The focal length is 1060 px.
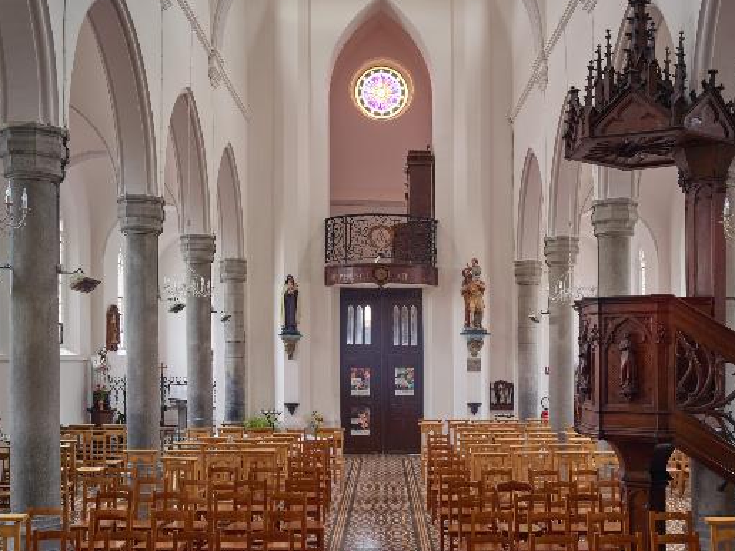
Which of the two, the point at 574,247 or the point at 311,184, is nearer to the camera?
the point at 574,247

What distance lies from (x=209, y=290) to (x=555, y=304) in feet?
22.8

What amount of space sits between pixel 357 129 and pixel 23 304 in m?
18.2

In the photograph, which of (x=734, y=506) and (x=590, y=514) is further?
(x=734, y=506)

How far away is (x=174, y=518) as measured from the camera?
9.14 metres

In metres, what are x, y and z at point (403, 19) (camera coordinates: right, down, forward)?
(0.92, -6.62, 27.15)

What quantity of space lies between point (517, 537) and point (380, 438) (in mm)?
17343

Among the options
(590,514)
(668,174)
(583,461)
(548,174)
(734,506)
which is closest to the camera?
(590,514)

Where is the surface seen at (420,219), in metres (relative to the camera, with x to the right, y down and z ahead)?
(1.32, -1.41, 26.36)

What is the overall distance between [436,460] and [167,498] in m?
6.28

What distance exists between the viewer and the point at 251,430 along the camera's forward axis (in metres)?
20.2

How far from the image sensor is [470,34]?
2659cm

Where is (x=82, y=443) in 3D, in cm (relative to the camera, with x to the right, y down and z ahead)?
(-446, 262, 1689)

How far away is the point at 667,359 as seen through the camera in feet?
29.1

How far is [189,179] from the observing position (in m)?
20.8

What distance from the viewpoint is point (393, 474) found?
21.6m

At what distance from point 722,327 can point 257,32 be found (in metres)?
19.9

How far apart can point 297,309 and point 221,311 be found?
6.03 feet

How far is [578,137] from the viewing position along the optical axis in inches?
426

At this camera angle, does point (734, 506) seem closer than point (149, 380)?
Yes

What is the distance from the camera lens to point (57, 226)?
38.5ft

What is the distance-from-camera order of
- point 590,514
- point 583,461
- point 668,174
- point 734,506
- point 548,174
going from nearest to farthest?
point 590,514, point 734,506, point 583,461, point 548,174, point 668,174

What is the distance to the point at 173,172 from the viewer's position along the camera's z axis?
25.7m
